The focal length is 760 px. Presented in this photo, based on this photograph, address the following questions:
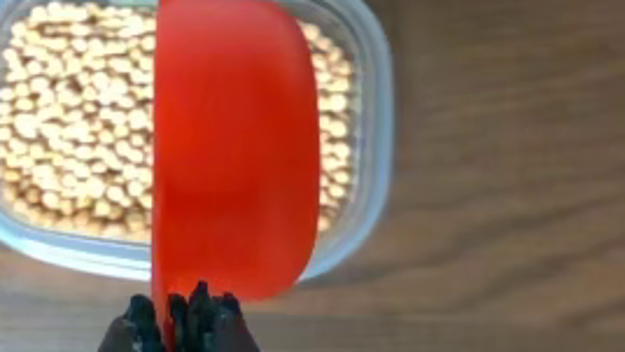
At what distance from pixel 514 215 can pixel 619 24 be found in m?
0.103

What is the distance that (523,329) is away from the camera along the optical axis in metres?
0.359

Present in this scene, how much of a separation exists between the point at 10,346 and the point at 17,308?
0.016 metres

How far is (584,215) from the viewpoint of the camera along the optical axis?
0.368 metres

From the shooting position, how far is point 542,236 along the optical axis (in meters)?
0.364

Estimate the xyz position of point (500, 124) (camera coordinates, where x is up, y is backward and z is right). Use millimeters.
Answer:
(24, -367, 82)

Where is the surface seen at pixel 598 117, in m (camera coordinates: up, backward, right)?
(0.028, -0.373, 0.126)

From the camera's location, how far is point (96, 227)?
28.1cm

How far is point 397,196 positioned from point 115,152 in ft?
0.439

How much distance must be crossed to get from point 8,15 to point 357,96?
0.138 m

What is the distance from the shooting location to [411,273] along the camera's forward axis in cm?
35.5

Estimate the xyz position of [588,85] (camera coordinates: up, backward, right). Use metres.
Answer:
(0.043, -0.374, 0.123)

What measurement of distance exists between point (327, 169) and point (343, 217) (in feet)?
0.069

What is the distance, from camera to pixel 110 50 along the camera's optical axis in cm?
29.2

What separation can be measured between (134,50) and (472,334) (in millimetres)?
190

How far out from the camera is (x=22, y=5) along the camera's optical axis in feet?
0.904

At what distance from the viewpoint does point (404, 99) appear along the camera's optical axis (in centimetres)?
36.2

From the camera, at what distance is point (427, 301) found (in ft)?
1.163
